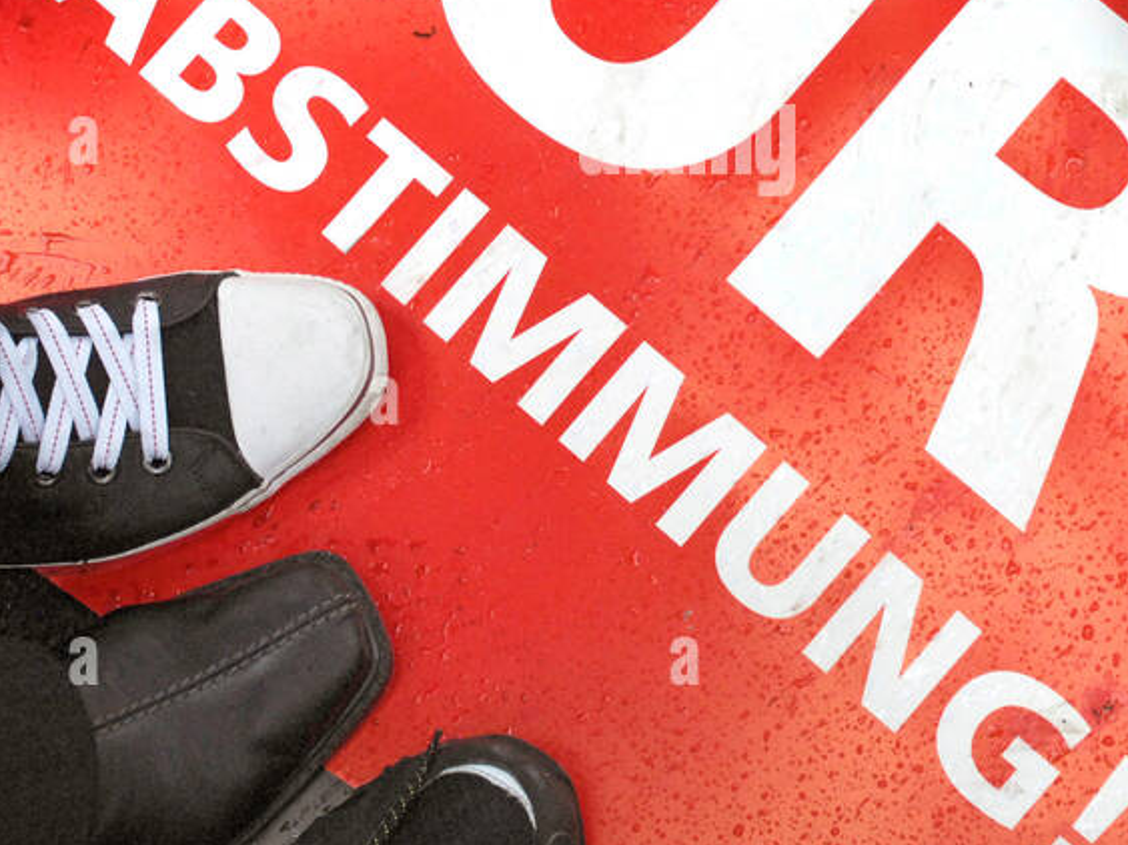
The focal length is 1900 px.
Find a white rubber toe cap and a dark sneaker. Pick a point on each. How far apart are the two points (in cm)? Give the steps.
White rubber toe cap: at (297, 367), depth ≈ 83.7 cm
Dark sneaker: at (159, 415), depth ≈ 82.6 cm
Offset in the image plane ≈ 6.1 cm
Depth offset = 83.7 − 82.6 = 1.1 cm
Straight-line distance = √(offset in the image plane² + depth offset²) = √(6.1² + 1.1²) = 6.2 cm
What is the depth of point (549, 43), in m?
0.89
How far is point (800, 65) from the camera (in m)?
0.88
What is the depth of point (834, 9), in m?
0.88
